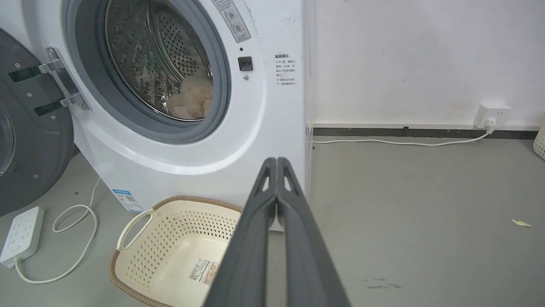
Q: Is the spot at pixel (377, 164) more distant from the camera than 41 cm?
A: Yes
Q: Is the wall socket seen at (492, 114) more distant from the camera than 30 cm?
A: Yes
Q: Is the spot at pixel (305, 138) more distant from the camera than 20 cm?
A: Yes
Q: Is the spot at pixel (446, 289) more distant from the camera than 80 cm?
A: No
Q: Is the spot at pixel (477, 88) more distant from the camera than 40 cm?
A: Yes
Q: Is the spot at pixel (431, 186) more distant from the camera than 30 cm?
A: Yes
Q: How far is the spot at pixel (193, 81) from where the picture was taken? Use a full sentence.
A: Along the camera's viewing axis, the spot at pixel (193, 81) is 68 cm out.
Q: quick q: the spot at pixel (472, 160) under 200 cm from the cam?
A: Yes
